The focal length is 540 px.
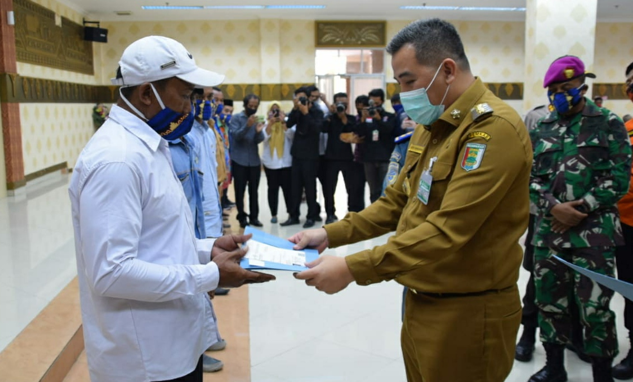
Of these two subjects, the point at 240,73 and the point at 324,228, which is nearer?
the point at 324,228

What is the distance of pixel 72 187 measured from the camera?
136cm

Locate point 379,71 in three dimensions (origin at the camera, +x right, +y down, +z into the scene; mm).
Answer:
(1610, -3037, 13633)

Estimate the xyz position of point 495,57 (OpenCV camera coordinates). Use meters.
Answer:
(4.65, -3.47, 13.90)

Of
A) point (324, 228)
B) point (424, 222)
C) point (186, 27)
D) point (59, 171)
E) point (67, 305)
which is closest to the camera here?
point (424, 222)

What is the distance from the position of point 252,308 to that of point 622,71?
14.2m

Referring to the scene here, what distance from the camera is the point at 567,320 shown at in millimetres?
2713

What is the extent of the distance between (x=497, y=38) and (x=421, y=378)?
13673 millimetres

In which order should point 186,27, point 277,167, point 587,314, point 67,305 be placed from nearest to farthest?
point 587,314, point 67,305, point 277,167, point 186,27

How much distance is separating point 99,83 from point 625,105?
535 inches

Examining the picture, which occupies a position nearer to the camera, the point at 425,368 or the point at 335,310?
the point at 425,368

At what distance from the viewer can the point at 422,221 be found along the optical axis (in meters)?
1.56

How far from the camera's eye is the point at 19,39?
28.9 feet

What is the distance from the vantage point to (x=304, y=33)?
43.4 feet

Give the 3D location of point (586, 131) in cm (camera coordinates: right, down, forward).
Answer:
(130, -29, 259)

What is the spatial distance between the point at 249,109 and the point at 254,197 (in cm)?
107

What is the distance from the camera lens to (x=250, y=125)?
6410mm

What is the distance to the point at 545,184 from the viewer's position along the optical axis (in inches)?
109

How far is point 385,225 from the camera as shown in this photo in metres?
1.89

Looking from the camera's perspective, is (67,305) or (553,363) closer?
(553,363)

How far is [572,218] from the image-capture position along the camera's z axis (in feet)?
8.36

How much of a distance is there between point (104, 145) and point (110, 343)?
1.66 ft

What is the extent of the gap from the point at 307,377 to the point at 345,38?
11516 mm
